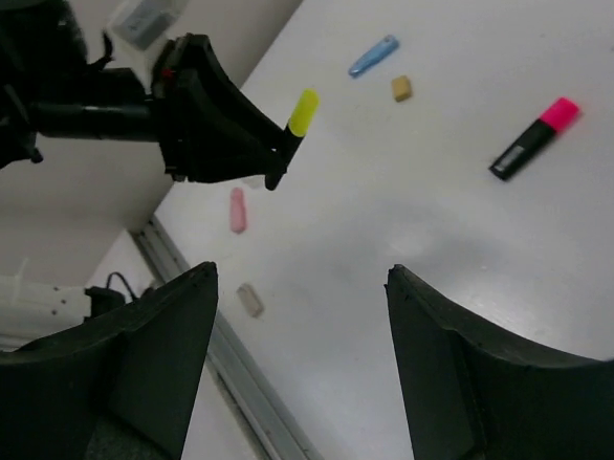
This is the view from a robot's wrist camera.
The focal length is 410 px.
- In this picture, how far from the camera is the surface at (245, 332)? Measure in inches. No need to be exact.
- 23 in
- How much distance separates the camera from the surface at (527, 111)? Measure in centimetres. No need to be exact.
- 46 cm
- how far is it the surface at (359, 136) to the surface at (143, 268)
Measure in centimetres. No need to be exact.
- 49 cm
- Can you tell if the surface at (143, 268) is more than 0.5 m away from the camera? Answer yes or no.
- Yes
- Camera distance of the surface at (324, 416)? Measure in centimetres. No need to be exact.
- 48 cm
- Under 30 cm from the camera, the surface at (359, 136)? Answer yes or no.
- No
